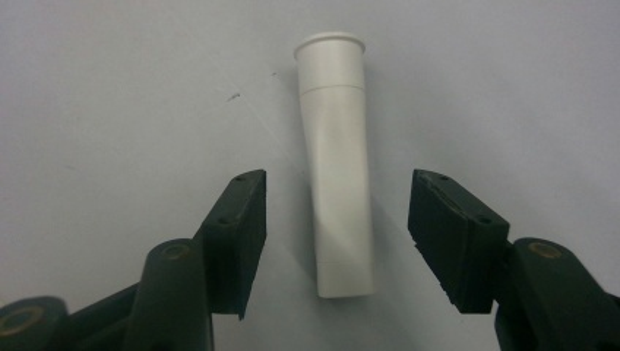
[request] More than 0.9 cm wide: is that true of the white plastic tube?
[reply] Yep.
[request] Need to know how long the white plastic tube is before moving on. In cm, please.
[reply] 9.3
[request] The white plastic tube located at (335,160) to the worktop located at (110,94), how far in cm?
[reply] 9.7
